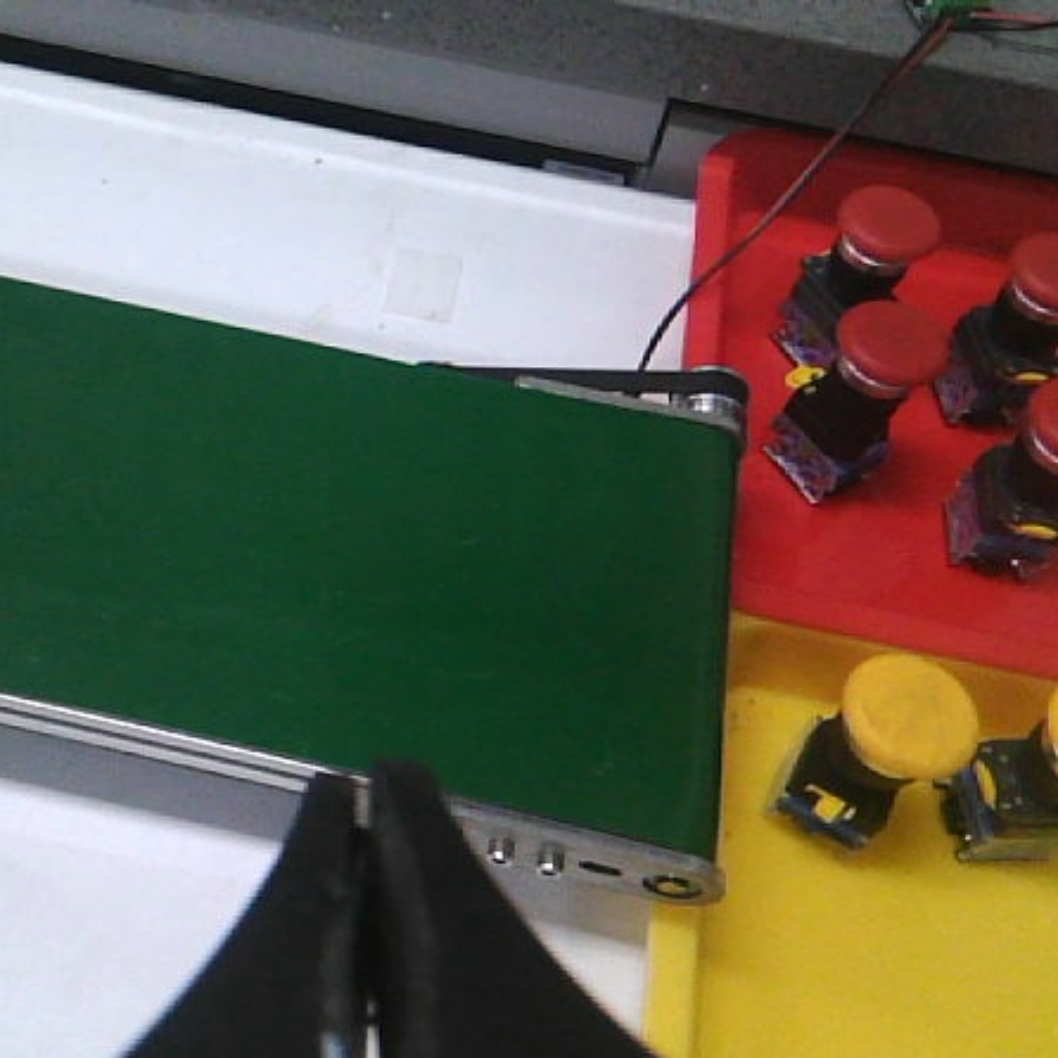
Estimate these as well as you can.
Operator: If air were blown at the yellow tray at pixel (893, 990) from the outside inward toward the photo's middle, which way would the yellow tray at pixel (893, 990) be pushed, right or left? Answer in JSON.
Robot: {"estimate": "left"}
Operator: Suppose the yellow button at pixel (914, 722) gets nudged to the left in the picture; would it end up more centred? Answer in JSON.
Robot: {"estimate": "yes"}
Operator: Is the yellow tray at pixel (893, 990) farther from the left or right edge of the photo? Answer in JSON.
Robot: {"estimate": "left"}
